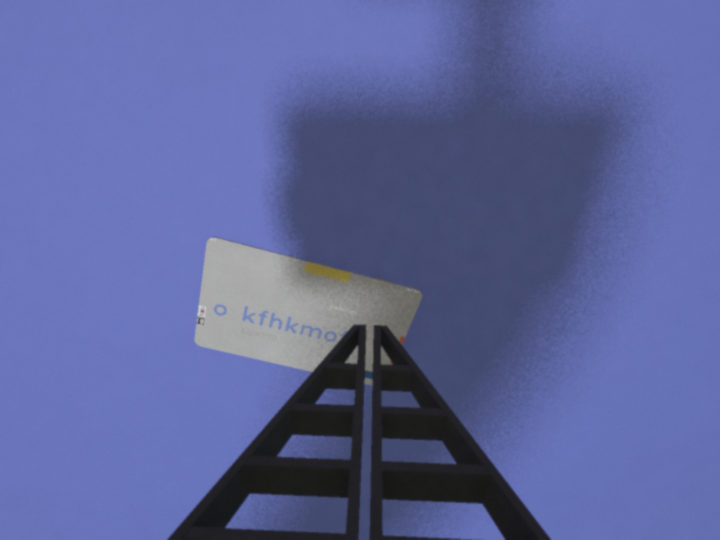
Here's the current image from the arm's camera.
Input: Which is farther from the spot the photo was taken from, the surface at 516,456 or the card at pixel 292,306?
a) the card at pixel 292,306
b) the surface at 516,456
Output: b
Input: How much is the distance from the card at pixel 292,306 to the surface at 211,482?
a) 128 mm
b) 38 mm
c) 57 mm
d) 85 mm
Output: a
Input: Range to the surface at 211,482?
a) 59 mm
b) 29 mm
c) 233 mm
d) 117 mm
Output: c
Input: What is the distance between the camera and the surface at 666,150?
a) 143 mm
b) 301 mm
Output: a
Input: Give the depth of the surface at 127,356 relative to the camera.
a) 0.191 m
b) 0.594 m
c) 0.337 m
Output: a
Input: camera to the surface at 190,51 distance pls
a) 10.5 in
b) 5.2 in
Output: b
